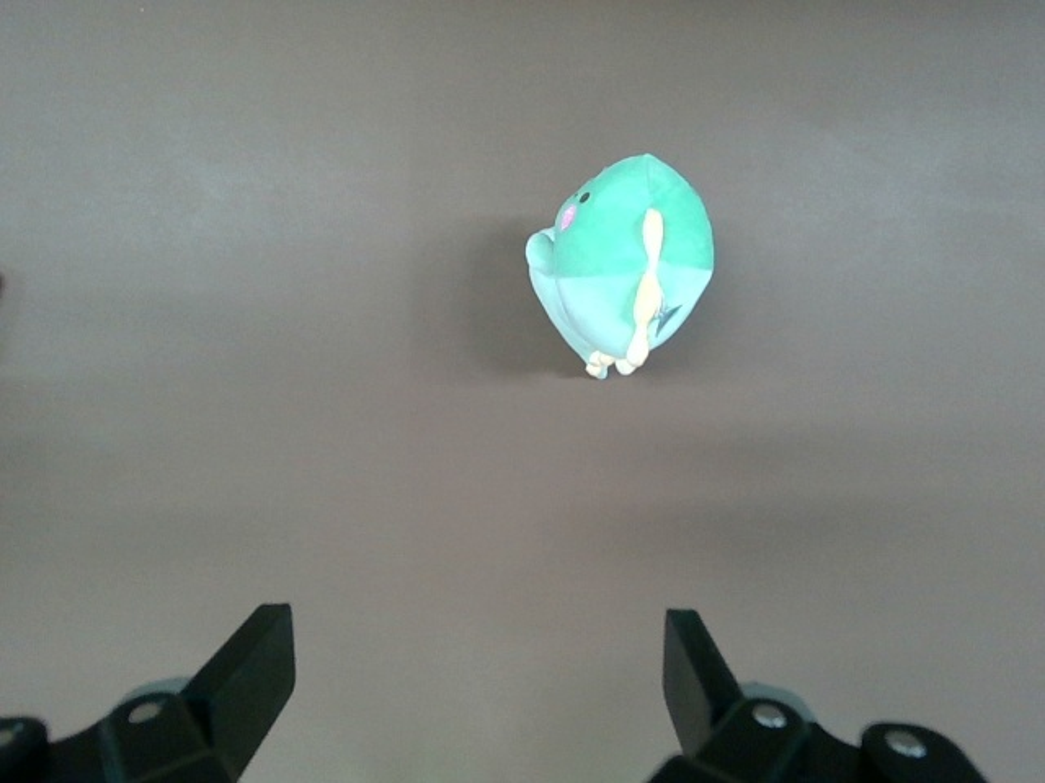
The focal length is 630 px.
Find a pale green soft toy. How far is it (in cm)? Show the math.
Location: (622, 265)
Edges: (575, 194), (677, 329)
Size in the image = √((677 − 575)² + (329 − 194)²) = 169 px
Actual size ≈ 10.7 cm
Depth = focal length × actual size ÷ size in the image = 630 × 10.7 ÷ 169 = 39.9 cm
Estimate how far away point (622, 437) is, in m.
0.578
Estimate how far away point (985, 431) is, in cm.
59.4
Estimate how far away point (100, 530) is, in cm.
56.7
